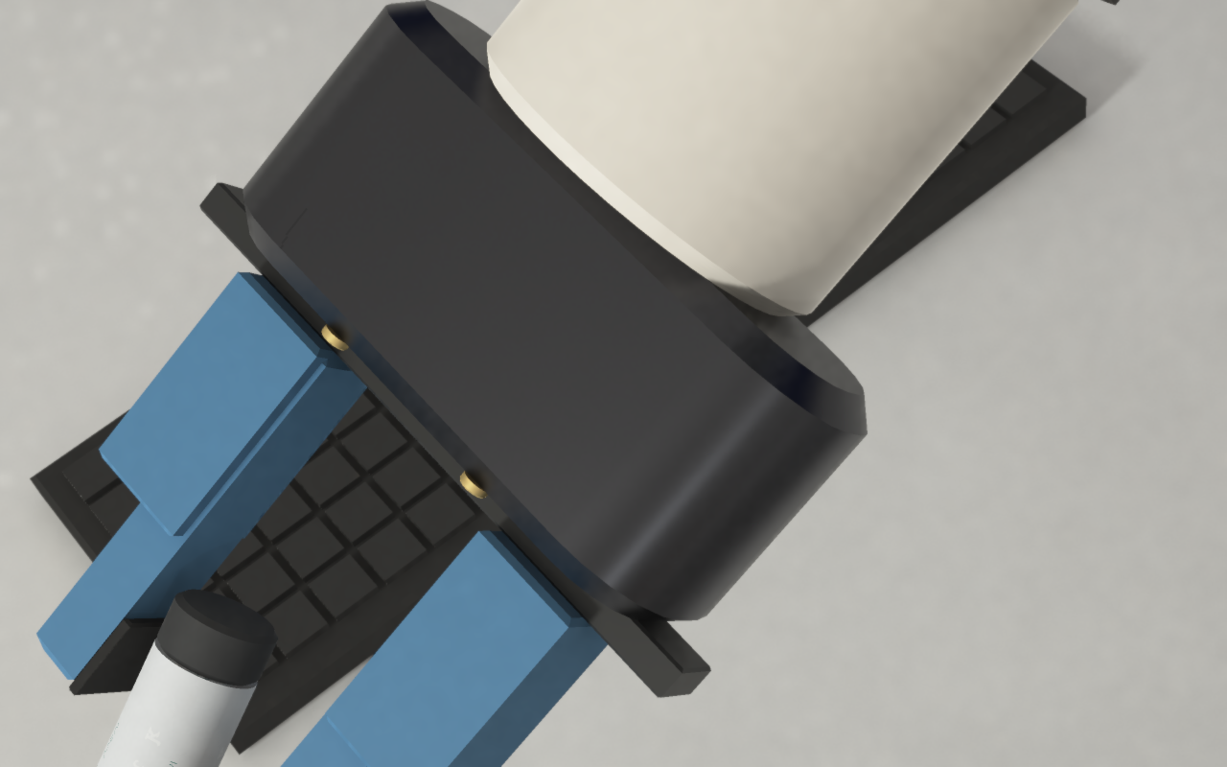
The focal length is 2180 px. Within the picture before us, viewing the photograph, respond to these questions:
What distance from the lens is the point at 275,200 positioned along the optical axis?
0.343 m

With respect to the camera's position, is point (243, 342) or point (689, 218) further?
point (243, 342)

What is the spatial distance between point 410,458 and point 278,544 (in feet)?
0.164

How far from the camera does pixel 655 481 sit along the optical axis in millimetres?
313

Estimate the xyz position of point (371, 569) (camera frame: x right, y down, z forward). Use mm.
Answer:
(-76, 58, 684)

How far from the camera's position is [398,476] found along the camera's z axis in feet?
2.293

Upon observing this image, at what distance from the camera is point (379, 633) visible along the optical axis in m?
0.675

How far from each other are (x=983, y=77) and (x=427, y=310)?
3.50 inches

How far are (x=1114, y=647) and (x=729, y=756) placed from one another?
0.386 feet

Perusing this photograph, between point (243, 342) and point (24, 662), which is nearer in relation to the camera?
point (243, 342)

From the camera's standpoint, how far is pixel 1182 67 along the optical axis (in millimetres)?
767

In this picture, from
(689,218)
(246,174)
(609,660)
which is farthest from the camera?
(246,174)

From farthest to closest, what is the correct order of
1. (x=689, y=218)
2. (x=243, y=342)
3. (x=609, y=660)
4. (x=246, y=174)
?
(x=246, y=174), (x=609, y=660), (x=243, y=342), (x=689, y=218)

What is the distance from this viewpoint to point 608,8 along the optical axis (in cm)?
30.9

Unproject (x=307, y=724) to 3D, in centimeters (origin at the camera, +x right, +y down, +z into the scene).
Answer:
(-9.4, 10.5, 67.2)

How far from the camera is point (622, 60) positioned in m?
0.306

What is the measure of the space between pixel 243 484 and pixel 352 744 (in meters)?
0.049

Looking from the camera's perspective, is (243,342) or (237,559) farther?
(237,559)

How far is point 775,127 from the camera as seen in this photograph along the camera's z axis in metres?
0.304

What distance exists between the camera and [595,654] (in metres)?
0.345

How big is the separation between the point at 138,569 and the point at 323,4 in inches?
20.73

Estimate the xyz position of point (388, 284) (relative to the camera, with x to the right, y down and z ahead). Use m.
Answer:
(-0.034, -0.015, 0.332)

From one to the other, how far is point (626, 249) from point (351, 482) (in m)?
0.397
